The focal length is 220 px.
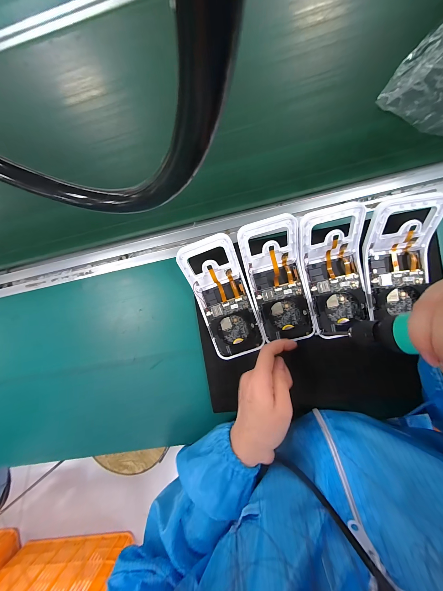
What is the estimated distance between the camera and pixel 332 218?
26.2 centimetres

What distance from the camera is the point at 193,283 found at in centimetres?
31.5

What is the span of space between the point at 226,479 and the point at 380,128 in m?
0.515

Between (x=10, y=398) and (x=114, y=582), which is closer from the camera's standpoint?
(x=114, y=582)

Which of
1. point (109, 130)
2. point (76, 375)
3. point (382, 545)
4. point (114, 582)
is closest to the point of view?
point (382, 545)

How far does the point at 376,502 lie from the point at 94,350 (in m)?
1.060

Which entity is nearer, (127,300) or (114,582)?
(114,582)

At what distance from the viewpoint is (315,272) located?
30.8 centimetres

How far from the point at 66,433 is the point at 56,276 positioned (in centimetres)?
85.1

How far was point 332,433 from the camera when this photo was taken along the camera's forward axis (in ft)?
0.797

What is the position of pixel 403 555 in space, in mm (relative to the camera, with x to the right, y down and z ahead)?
(134, 192, 159)

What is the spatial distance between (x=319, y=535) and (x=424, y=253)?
13.28 inches

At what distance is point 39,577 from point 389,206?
2057 mm

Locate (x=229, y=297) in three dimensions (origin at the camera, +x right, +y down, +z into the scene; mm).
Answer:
(12, 4, 323)

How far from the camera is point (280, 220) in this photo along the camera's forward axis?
26.9cm

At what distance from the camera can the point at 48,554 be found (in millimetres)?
1165

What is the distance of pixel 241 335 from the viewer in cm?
31.6

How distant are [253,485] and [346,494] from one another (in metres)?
0.096

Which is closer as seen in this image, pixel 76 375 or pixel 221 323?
pixel 221 323

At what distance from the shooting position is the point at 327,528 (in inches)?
7.24

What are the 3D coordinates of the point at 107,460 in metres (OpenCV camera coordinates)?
(-0.375, 0.541, 0.708)

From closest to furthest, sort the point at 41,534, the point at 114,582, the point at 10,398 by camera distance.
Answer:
the point at 114,582 → the point at 10,398 → the point at 41,534

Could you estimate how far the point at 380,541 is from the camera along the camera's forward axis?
16.8cm
